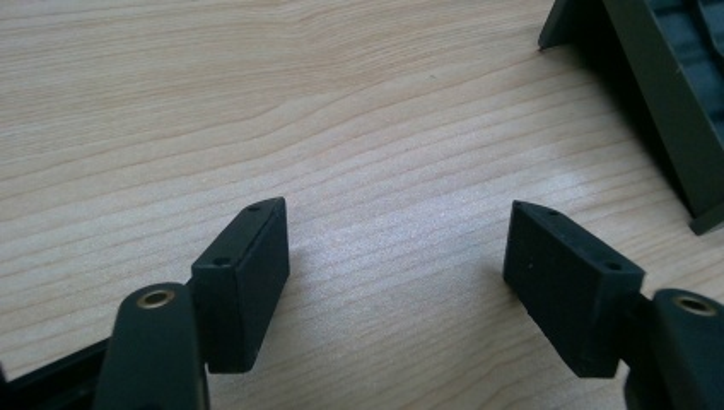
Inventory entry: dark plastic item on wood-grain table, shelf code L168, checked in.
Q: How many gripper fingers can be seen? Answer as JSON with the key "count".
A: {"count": 2}
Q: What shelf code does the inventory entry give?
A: L168
Q: Tell me the distance from the camera to point (x=212, y=130). Measure in cm.
A: 13.1
Q: depth of the spot at (x=675, y=110)
Measure in cm.
A: 11.1
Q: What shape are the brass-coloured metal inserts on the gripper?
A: Round
Q: Point (x=651, y=193) — depth in cm?
A: 12.2
Q: Taking depth into account, what's the distance between point (x=612, y=345) and point (x=426, y=269) in cm?
A: 5.3
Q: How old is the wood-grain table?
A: Can't tell from the photo
